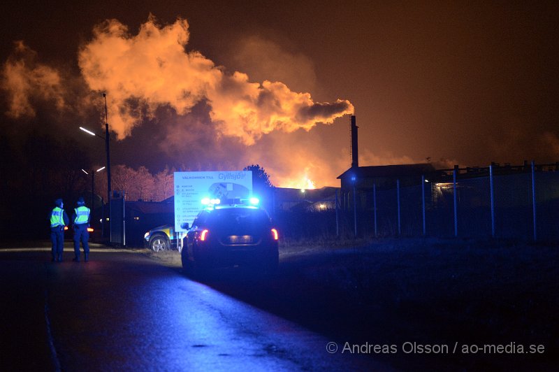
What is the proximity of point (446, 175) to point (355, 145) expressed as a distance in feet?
110

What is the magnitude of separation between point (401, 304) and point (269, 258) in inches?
220

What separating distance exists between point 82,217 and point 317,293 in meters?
10.1

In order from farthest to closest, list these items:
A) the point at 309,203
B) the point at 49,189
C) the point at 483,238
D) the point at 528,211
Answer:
the point at 49,189, the point at 309,203, the point at 528,211, the point at 483,238

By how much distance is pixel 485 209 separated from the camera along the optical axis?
26734 mm

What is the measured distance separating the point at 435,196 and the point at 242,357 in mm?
30885

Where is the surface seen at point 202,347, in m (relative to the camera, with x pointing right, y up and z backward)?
(-0.81, -1.71, -6.96)

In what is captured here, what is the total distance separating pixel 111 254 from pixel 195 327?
1709cm

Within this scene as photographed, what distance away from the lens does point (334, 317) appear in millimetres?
9047

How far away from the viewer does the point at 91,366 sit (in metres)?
6.12

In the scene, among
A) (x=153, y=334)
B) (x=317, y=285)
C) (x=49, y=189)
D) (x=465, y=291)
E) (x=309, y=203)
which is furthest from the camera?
(x=49, y=189)

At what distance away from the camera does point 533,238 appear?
1844 centimetres

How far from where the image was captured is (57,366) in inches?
240

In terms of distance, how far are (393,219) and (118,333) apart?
2178cm

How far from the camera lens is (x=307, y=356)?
21.5ft

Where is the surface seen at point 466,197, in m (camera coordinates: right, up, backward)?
(8.87, -0.55, -31.34)

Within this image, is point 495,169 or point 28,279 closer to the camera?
point 28,279

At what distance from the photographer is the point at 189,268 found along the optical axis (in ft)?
53.0

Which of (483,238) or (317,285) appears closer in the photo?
(317,285)

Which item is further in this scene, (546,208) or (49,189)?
(49,189)

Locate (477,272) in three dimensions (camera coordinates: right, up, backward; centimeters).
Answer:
(355, -155, -1184)

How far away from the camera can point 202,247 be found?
14719 mm

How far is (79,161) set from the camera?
249 ft
